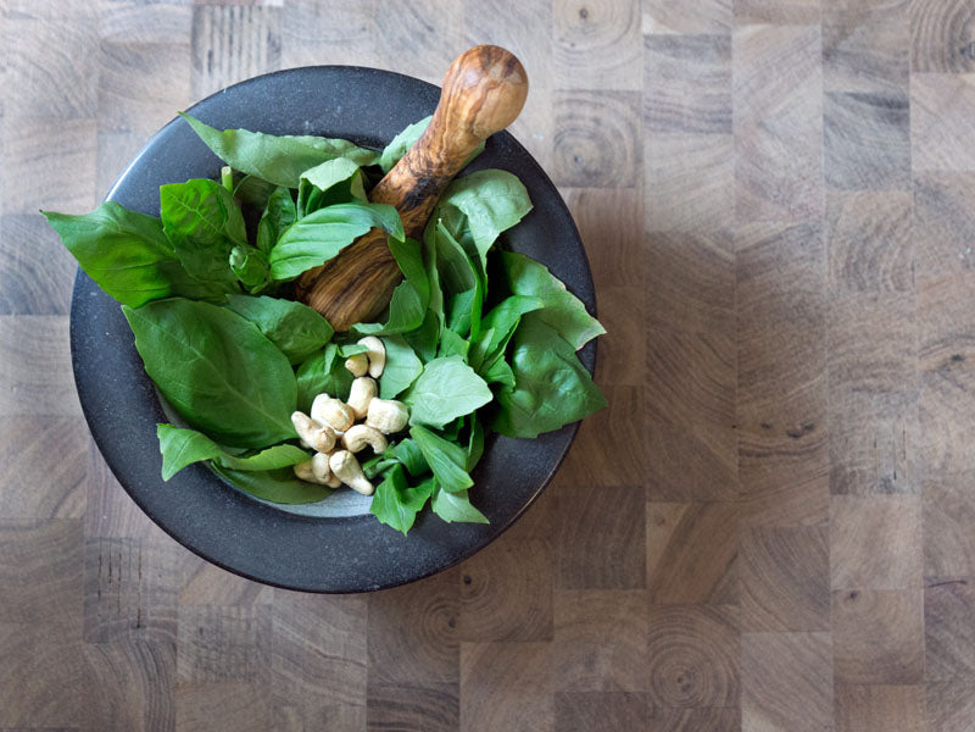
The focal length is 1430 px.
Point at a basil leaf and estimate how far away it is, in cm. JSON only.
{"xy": [277, 151], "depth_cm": 58.7}
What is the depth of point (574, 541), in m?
0.758
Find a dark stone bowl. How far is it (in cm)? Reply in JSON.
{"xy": [338, 520], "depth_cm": 61.6}
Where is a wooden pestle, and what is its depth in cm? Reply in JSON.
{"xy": [419, 182], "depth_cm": 58.1}
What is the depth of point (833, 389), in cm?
77.4
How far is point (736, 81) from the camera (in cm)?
77.1
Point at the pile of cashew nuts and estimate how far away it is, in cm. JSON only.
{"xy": [345, 426], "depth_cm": 61.4}
